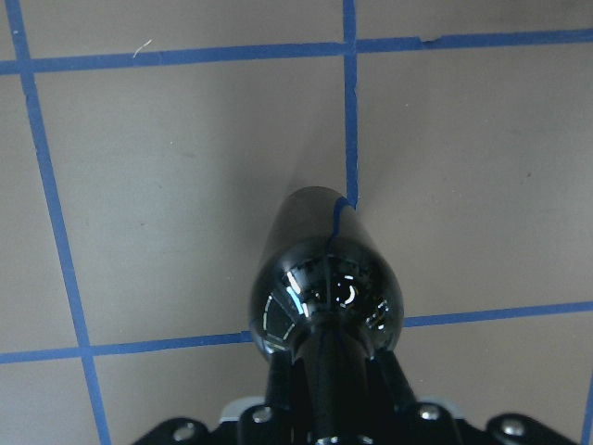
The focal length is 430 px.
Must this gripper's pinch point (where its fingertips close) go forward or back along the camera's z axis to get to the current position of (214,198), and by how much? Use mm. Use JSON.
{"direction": "forward", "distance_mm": 190}

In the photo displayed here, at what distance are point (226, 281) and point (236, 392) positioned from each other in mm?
113

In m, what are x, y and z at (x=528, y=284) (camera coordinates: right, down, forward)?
(0.210, 0.058, 0.394)

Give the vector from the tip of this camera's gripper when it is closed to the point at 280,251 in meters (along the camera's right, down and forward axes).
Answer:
(-0.021, -0.045, 0.033)

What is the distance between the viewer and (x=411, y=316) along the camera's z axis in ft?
1.294

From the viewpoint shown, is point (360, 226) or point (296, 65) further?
point (296, 65)

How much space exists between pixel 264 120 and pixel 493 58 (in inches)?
7.34

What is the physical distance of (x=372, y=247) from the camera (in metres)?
0.208

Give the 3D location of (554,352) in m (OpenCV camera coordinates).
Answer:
(0.248, 0.128, 0.417)

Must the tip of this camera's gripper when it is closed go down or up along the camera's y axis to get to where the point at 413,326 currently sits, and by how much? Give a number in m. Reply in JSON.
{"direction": "down", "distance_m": 0.039}

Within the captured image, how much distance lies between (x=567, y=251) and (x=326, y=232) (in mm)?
294

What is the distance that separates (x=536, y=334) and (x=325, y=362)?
353mm

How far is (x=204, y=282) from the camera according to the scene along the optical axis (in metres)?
0.370

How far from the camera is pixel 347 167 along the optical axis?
1.153 feet

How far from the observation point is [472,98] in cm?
34.4

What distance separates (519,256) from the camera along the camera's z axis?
38.5 cm

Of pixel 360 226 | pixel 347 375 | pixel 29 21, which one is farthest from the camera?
pixel 29 21

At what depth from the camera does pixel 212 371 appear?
39.4cm

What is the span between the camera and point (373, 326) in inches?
6.96

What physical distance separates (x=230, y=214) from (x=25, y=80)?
0.180m

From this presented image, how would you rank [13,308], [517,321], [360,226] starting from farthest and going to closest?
[517,321]
[13,308]
[360,226]

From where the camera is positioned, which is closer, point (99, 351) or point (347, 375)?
point (347, 375)

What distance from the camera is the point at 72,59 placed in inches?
12.37

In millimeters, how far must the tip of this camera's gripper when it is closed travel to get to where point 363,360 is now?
21

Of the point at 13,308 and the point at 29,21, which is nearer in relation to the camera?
the point at 29,21

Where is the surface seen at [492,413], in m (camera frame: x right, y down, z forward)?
(0.194, 0.194, 0.432)

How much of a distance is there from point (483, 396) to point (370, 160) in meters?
0.266
